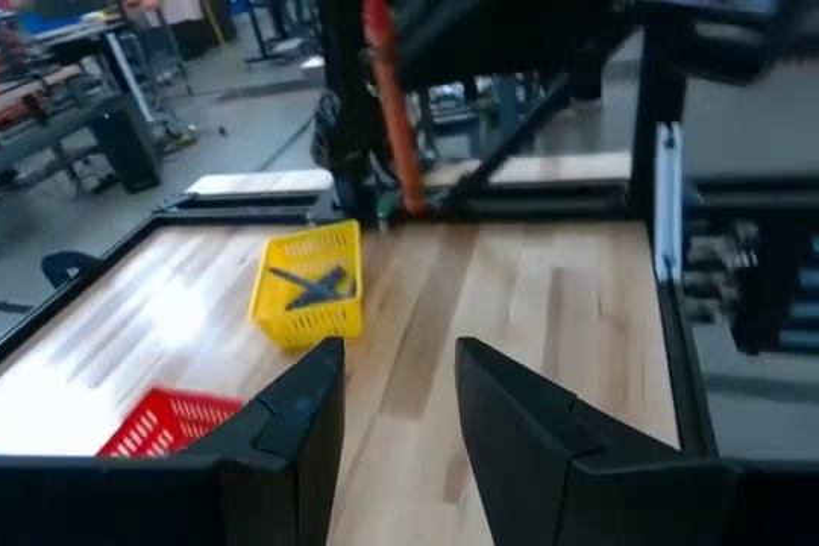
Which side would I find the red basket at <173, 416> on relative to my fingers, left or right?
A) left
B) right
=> A
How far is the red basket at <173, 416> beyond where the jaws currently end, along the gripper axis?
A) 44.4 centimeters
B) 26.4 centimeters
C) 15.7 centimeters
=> B
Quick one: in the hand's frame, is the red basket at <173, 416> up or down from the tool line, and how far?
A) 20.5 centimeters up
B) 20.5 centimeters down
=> B
